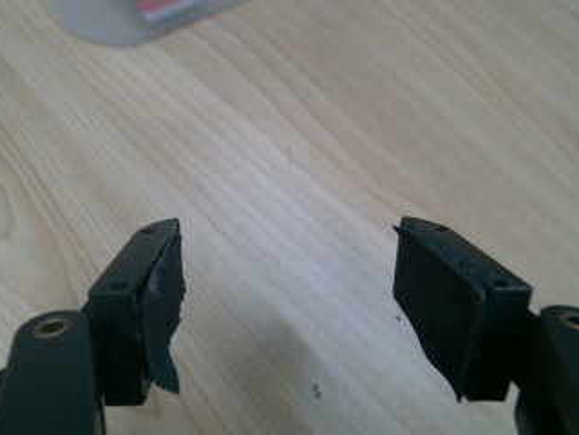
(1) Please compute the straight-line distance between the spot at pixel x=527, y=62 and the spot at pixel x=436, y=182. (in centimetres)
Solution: Taking depth into account, the spot at pixel x=527, y=62 and the spot at pixel x=436, y=182 are 11.5 cm apart.
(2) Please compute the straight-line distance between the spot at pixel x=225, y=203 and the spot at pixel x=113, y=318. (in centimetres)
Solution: Taking depth into account, the spot at pixel x=225, y=203 and the spot at pixel x=113, y=318 are 8.7 cm apart.
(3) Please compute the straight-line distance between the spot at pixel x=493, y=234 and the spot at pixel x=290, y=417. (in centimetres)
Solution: Taking depth into account, the spot at pixel x=493, y=234 and the spot at pixel x=290, y=417 are 11.6 cm apart.
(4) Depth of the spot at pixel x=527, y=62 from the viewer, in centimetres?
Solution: The z-distance from the camera to the spot at pixel x=527, y=62 is 23.5 cm.
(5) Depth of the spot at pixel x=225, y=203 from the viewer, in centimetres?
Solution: Relative to the camera, the spot at pixel x=225, y=203 sits at a depth of 14.9 cm.
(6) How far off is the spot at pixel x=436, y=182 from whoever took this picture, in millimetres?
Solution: The distance between the lens and the spot at pixel x=436, y=182 is 181 mm.
